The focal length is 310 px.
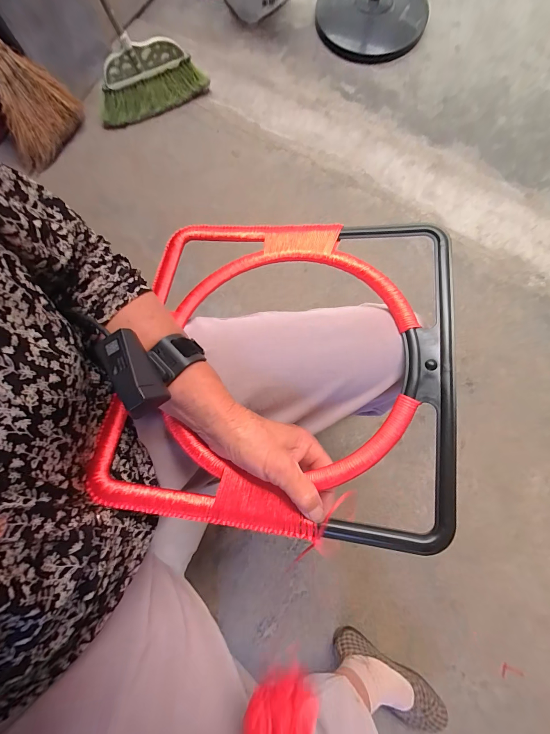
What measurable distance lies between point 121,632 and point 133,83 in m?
1.420

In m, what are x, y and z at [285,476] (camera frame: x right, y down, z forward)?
(0.009, 0.091, 0.258)

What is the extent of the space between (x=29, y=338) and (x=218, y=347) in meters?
0.160

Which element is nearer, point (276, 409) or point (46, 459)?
point (46, 459)

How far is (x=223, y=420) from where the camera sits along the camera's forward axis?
270 millimetres

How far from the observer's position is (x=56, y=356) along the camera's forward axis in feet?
0.727

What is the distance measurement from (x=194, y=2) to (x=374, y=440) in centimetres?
191.5

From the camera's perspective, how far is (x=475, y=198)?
96.3 centimetres

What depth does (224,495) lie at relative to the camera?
28.5cm

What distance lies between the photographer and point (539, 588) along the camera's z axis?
752 mm

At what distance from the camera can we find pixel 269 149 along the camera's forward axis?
3.487 feet

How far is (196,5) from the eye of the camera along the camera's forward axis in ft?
4.374

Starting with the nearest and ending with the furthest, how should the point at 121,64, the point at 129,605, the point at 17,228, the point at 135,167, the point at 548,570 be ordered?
1. the point at 17,228
2. the point at 129,605
3. the point at 548,570
4. the point at 121,64
5. the point at 135,167

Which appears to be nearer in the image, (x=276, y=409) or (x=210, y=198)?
(x=276, y=409)

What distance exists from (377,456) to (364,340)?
0.110 metres

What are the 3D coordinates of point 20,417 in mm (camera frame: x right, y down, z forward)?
(-160, 32, 195)

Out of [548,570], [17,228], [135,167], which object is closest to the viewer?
[17,228]

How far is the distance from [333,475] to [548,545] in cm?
84.4

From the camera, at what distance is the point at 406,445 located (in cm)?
80.1

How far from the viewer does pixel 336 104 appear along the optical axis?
3.591 ft

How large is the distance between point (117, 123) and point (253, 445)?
4.257 ft

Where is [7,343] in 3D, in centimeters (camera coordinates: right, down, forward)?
(-16.6, -1.4, 19.3)

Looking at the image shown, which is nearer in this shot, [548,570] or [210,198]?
[548,570]
